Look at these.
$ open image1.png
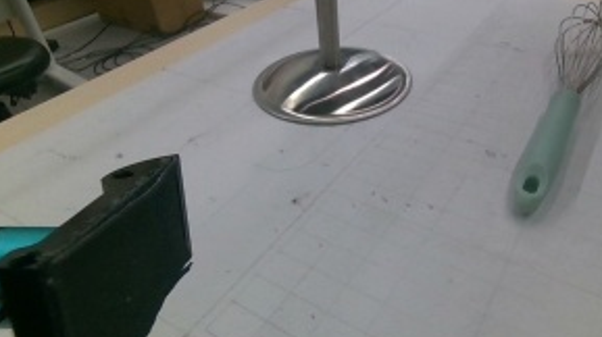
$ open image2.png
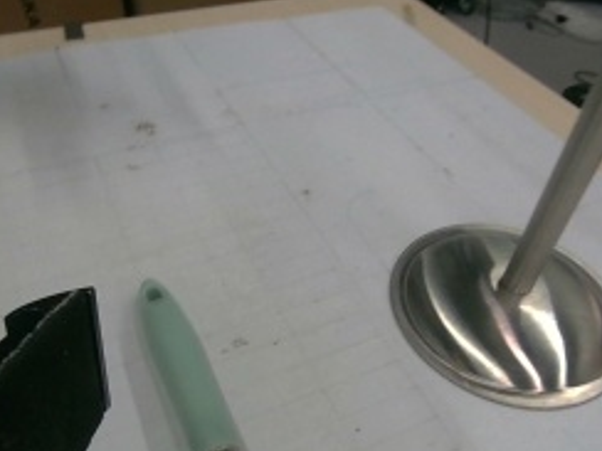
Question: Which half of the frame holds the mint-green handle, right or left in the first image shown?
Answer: right

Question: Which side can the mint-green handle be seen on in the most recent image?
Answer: left

